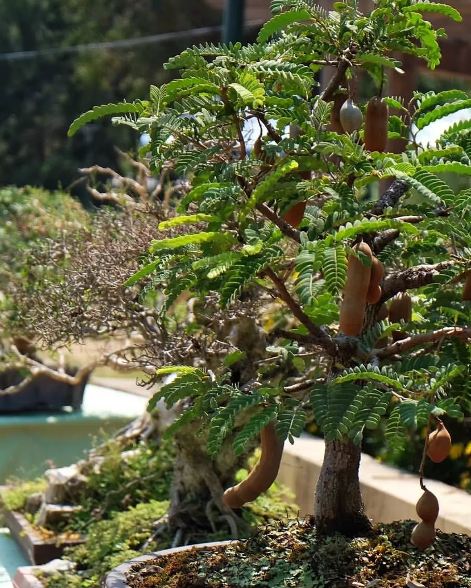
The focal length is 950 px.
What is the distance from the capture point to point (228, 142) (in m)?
2.89

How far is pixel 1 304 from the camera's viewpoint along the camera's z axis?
490cm

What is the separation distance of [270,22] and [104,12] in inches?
961

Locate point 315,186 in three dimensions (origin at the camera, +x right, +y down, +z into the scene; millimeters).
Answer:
(176, -238, 2088)

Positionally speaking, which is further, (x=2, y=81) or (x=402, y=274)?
(x=2, y=81)

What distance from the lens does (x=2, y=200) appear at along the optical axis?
608cm

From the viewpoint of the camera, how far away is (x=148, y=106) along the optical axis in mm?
2231

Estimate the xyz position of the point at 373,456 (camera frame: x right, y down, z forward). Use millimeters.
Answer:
(837, 982, 5702)

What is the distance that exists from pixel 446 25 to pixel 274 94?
19.7ft

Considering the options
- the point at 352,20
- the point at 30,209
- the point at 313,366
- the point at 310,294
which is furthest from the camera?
the point at 30,209

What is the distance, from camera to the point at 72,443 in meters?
6.10

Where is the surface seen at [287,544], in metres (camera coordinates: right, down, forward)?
(0.14, 0.69, 2.58)

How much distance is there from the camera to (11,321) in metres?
4.49

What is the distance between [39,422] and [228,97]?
420 centimetres

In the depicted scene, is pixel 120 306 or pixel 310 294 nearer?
pixel 310 294

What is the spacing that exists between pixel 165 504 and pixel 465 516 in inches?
56.2

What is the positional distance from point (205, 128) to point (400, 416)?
2.65 ft

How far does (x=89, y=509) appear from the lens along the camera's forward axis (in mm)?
4643

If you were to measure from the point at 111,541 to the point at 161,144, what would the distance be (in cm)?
232

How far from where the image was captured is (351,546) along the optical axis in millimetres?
2457

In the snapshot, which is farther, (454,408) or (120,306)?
(120,306)

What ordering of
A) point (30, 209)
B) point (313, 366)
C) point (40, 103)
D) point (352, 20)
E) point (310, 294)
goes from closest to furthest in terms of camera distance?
point (310, 294), point (352, 20), point (313, 366), point (30, 209), point (40, 103)

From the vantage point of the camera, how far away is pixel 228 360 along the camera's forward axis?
2515 mm
